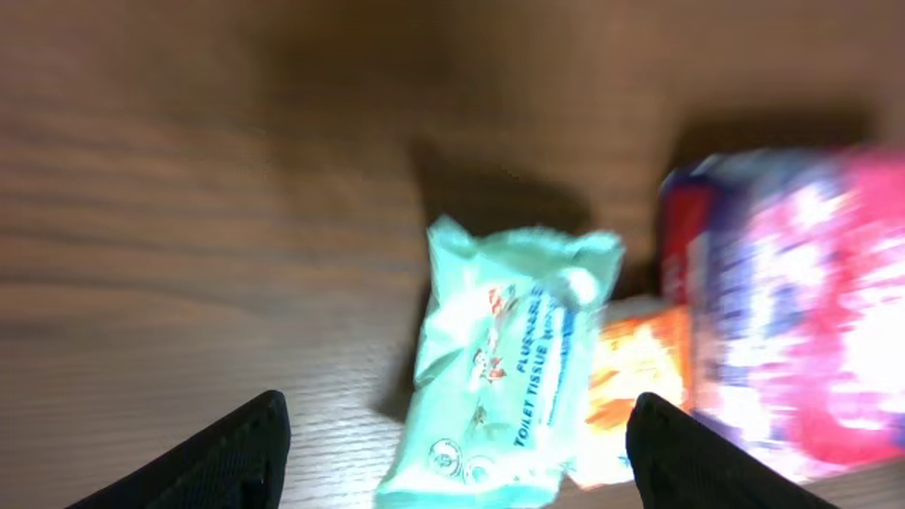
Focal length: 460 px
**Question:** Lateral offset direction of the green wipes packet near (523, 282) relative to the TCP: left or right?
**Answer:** Right

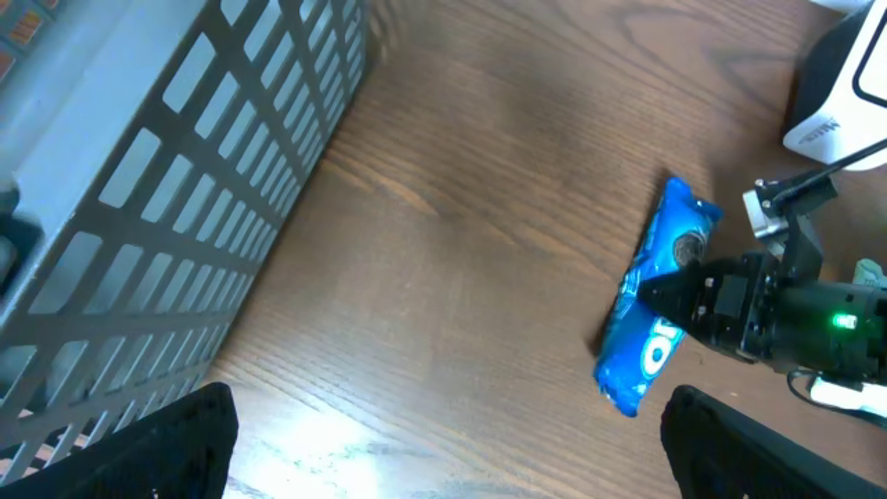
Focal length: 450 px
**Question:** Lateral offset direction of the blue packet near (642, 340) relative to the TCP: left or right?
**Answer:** Right

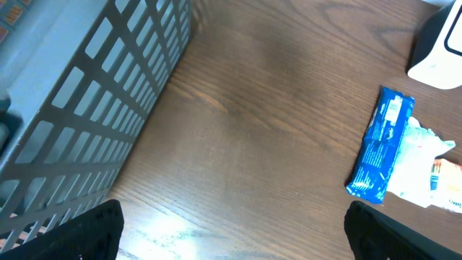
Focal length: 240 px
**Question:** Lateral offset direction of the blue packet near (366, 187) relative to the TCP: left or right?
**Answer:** Right

